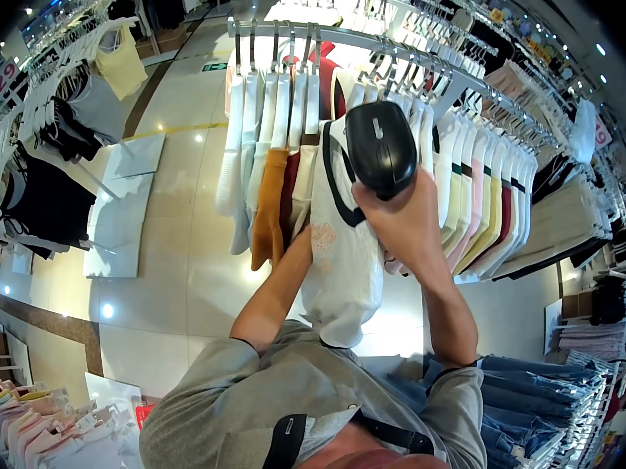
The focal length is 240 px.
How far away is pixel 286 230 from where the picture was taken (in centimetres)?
44.3

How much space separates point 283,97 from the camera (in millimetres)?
323

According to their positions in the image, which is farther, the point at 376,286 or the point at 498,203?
the point at 498,203

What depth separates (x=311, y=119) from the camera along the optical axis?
0.355 metres

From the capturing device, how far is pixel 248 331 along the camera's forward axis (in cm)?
38.0

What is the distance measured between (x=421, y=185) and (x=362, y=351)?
1573mm

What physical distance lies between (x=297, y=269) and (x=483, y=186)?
0.417 meters

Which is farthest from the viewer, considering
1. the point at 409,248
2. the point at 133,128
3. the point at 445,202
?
the point at 133,128

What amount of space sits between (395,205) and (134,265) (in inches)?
72.89

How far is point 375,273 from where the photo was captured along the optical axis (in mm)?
231

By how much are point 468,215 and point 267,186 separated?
1.220 feet

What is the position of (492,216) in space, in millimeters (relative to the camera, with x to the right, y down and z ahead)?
(382, -46, 405)

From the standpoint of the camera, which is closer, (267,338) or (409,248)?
(409,248)

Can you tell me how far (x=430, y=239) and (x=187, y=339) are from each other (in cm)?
165.5

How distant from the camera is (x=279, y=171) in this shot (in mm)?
348

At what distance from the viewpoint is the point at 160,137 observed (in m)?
1.785

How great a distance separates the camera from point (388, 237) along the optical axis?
0.216 meters

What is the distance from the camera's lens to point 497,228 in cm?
40.4

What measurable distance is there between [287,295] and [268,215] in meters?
0.149

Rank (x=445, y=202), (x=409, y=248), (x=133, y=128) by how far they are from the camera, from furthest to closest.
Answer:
(x=133, y=128) > (x=445, y=202) > (x=409, y=248)

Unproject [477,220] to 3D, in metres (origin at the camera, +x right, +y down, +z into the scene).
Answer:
(0.335, -0.035, 0.406)

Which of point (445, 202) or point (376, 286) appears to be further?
point (445, 202)

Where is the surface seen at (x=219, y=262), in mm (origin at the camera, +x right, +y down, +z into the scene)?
(-629, 180, 1521)
